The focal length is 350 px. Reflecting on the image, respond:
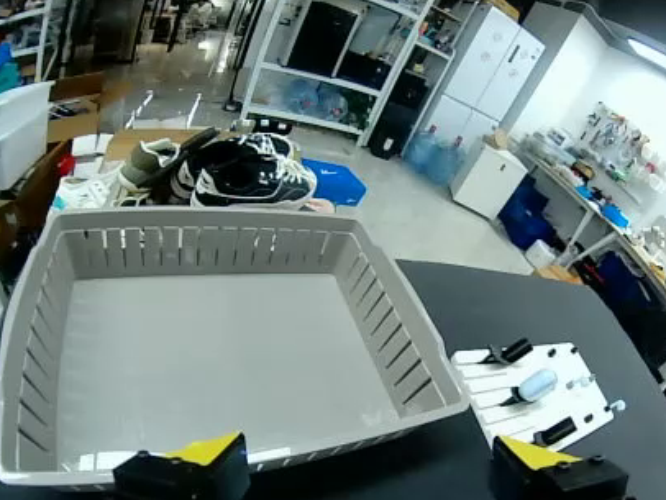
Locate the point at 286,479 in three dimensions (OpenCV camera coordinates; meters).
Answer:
(-0.041, 0.172, 0.220)

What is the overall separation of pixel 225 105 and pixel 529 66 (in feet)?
9.96

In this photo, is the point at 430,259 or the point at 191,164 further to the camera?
the point at 430,259

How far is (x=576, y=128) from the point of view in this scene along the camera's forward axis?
2.98 meters

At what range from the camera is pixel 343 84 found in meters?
2.81

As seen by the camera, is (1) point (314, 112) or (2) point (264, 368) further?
(1) point (314, 112)

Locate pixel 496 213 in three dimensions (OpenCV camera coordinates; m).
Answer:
(1.448, -0.368, 2.873)

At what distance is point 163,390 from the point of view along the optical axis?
247 millimetres

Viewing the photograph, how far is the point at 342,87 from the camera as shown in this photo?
297.0cm

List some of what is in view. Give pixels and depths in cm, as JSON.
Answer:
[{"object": "case", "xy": [537, 386], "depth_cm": 31.1}]

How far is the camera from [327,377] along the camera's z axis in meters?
0.31

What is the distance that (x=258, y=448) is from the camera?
23.5cm

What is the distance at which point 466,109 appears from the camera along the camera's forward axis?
3095 mm

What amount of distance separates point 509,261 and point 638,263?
43.34 inches

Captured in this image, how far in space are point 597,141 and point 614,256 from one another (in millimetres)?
1419

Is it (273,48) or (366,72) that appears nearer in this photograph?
(273,48)

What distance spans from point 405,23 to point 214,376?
3514 mm

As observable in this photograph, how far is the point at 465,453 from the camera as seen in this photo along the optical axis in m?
0.28
